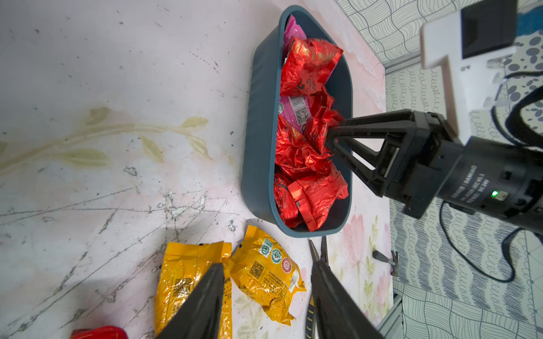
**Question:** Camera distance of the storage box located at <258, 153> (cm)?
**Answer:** 19.7 cm.

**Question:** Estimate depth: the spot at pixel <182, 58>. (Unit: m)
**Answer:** 0.190 m.

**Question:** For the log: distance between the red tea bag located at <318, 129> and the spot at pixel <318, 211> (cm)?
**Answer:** 8.5 cm.

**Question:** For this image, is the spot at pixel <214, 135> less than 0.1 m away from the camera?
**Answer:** No.

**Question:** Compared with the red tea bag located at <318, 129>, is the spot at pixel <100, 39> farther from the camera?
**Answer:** No.

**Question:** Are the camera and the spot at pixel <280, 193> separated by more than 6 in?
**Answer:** Yes.

